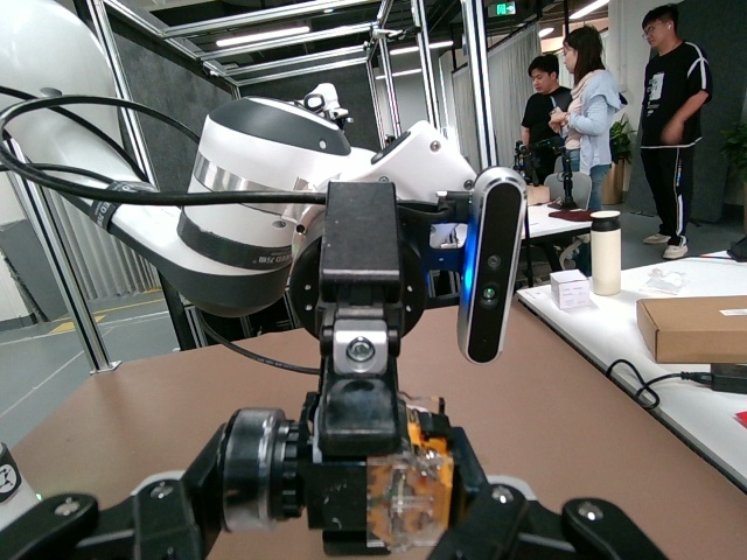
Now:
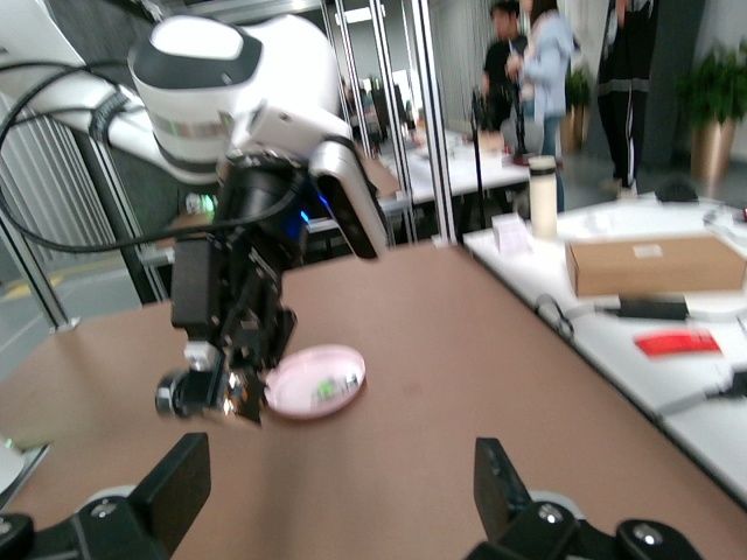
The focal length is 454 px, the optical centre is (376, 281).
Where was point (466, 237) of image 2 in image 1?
[520, 292]
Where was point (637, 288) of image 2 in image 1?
[729, 355]
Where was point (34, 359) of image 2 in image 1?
[72, 402]
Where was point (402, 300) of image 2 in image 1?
[456, 357]
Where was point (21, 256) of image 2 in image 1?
[70, 294]
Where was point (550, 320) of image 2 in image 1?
[626, 385]
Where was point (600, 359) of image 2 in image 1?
[698, 438]
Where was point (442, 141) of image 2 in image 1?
hidden
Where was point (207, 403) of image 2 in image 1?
moved
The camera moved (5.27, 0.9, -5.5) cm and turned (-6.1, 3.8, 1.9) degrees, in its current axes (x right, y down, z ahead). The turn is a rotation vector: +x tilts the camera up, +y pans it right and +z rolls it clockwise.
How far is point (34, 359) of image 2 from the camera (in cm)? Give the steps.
In image 1: (72, 402)
Lens distortion: small
Without the rotation = (72, 402) rotated by (6.1, -3.8, -1.9) degrees = (38, 367)
Parallax in y = 367 - 359 = 8 px, too small to triangulate
Depth by eye: about 111.7 cm
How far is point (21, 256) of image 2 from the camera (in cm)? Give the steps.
In image 1: (70, 294)
Lens distortion: small
Without the rotation = (70, 294) rotated by (6.1, -3.8, -1.9) degrees = (23, 256)
Parallax in x = 23 - 21 = 2 px, too small to triangulate
Depth by eye: about 118.0 cm
